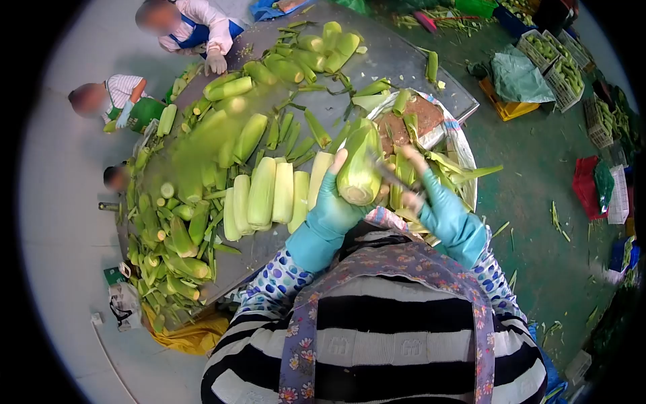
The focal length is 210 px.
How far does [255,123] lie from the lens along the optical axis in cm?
64.5

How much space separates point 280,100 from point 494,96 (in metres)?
1.839

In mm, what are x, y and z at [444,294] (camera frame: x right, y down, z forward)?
(113, 95, 177)

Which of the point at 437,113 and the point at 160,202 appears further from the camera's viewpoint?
the point at 160,202

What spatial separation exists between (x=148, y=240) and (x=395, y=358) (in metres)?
1.259

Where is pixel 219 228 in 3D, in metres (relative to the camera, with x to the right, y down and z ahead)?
(-0.468, 0.108, 0.745)

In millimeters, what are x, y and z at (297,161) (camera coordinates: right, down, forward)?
(-120, -130, 662)

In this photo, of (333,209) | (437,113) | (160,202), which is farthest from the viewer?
(160,202)

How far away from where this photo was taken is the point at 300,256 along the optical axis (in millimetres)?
349

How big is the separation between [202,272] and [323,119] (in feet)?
2.565

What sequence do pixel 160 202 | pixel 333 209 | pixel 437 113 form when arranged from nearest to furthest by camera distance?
pixel 333 209 → pixel 437 113 → pixel 160 202

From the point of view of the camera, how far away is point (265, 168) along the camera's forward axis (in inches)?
21.47

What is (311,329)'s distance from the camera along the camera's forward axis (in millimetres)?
170

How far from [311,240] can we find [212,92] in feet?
2.551

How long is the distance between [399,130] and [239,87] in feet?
2.195

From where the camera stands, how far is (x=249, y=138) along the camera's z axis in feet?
2.153

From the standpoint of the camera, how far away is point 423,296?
0.602 ft

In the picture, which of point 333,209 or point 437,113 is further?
point 437,113

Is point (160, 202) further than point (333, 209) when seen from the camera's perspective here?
Yes

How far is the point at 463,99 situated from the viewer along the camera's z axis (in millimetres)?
561

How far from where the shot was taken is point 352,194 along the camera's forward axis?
0.319 metres

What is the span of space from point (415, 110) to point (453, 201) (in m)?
0.372

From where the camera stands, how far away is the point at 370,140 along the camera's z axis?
345mm
